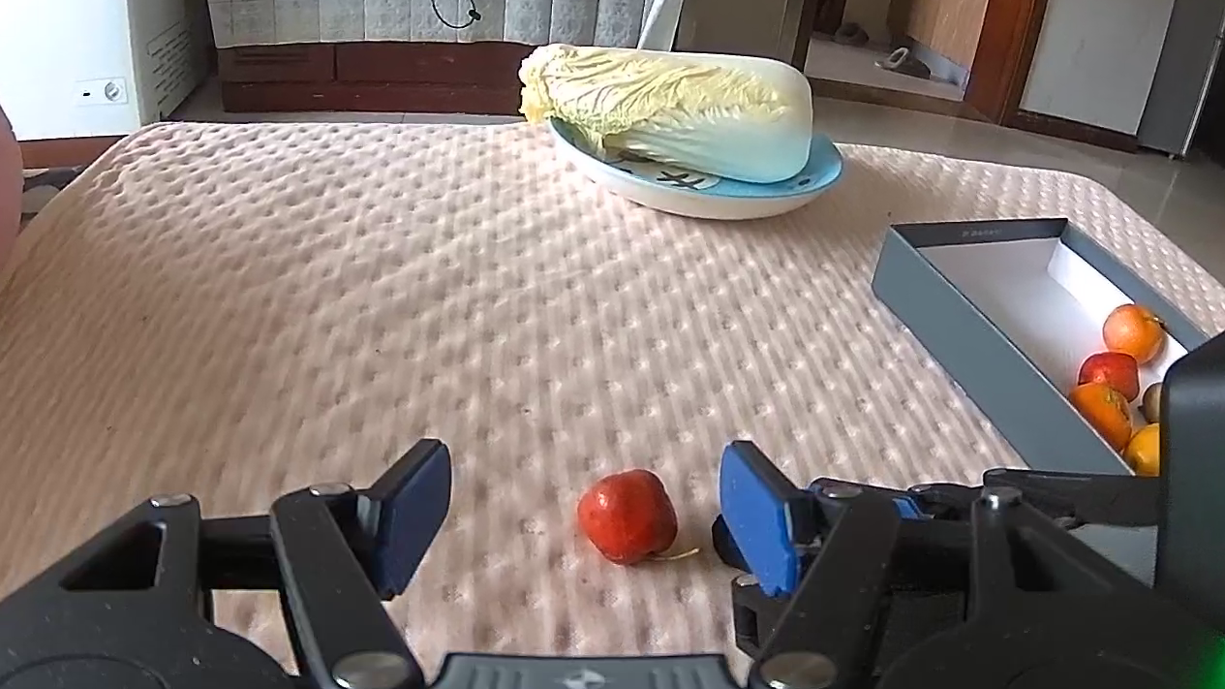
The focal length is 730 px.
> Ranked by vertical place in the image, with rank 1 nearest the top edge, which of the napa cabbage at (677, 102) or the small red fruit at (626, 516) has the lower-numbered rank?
the napa cabbage
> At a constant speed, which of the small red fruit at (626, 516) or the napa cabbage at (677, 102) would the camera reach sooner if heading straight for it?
the small red fruit
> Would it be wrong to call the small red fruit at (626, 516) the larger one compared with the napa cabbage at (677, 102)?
yes
